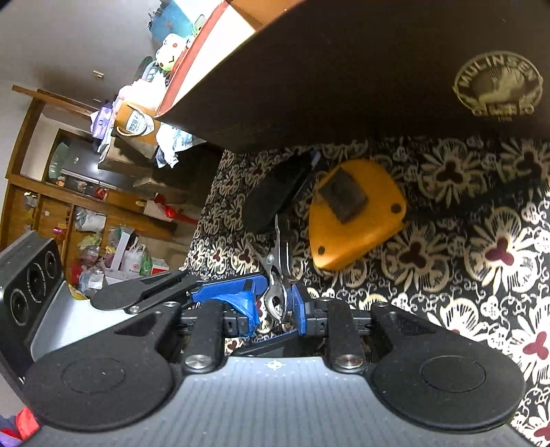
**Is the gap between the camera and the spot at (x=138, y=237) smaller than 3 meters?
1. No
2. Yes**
2. Yes

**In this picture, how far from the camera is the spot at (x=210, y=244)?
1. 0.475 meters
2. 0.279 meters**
2. 0.279 meters

